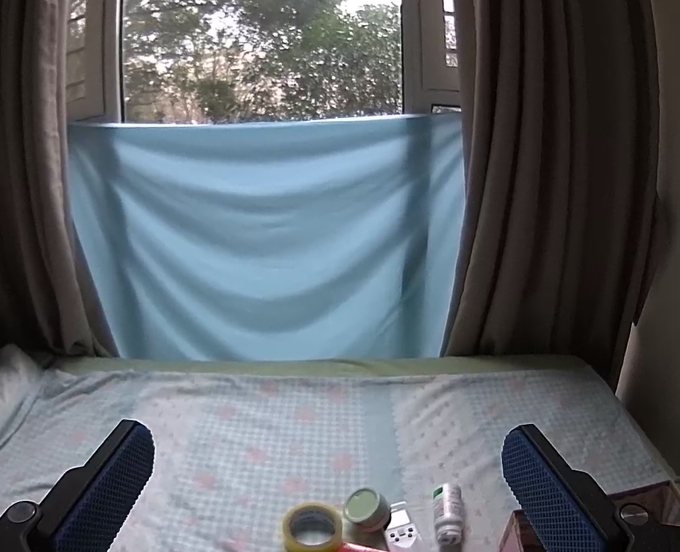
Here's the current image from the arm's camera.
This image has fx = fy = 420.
The spot at pixel (627,467) appears at a camera distance of 63.4 centimetres.
Looking at the spot at pixel (481,469) and the spot at pixel (239,73), the one further back is the spot at pixel (239,73).
The nearer to the camera, of the spot at pixel (145,422) and the spot at pixel (421,79), is the spot at pixel (145,422).
The spot at pixel (627,467) and the spot at pixel (239,73) sit about 138.4 centimetres from each other.
The 3D distance between the spot at pixel (481,469) and the spot at pixel (551,529) comes to 73.0 centimetres.
The spot at pixel (60,87) is more remote from the camera than the spot at pixel (551,529) by 77.9 centimetres.
